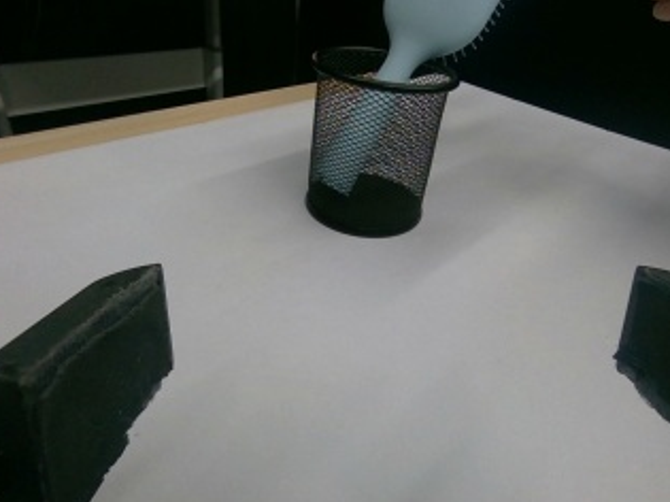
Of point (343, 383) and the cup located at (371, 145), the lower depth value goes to point (343, 383).
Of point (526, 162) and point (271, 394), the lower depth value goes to point (271, 394).
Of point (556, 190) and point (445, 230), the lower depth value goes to point (445, 230).
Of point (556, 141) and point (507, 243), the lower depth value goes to point (507, 243).
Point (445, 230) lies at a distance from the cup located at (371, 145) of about 9.1 cm.
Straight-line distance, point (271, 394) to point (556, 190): 31.9 cm.
